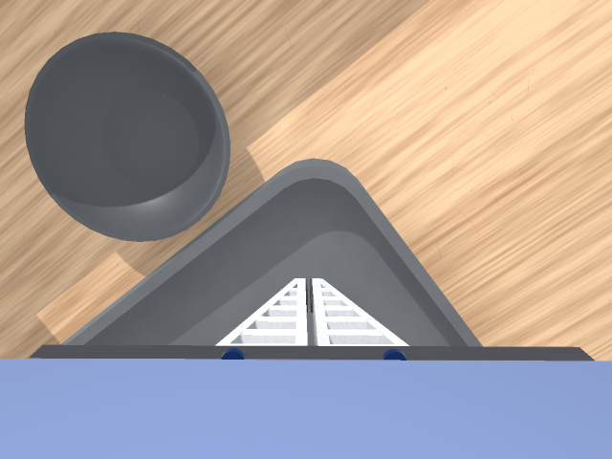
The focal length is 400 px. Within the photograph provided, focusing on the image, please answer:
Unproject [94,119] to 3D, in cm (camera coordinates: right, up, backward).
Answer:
(-13.7, 7.2, -26.2)

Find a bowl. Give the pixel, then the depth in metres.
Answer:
(127, 137), 0.268 metres

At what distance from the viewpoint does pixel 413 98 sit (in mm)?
263

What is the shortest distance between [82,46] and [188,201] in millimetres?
104

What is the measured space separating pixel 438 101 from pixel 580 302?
18.7 centimetres

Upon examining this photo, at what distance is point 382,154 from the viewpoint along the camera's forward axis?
10.78 inches

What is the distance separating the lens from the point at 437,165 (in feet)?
0.904

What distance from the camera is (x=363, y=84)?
26.1 cm

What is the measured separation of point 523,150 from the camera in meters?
0.272

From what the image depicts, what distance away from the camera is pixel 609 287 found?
299mm

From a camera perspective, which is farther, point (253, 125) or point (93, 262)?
point (93, 262)

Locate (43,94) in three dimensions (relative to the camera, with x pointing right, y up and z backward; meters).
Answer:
(-0.152, 0.078, -0.234)

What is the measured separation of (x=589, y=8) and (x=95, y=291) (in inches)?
15.09

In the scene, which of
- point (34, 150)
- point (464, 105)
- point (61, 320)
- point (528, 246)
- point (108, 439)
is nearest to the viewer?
point (108, 439)

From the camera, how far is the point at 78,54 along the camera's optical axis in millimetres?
229

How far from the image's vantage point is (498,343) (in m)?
0.314

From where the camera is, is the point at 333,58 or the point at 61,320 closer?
the point at 333,58

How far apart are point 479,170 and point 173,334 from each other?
25.4cm
